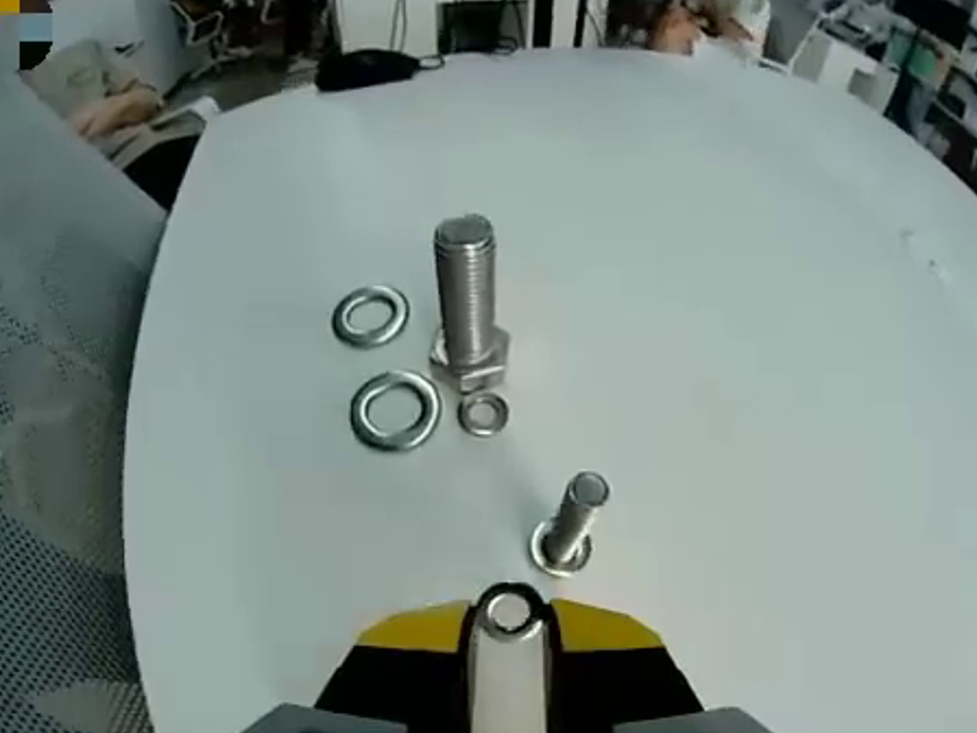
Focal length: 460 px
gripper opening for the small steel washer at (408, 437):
4cm
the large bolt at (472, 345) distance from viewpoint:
17cm
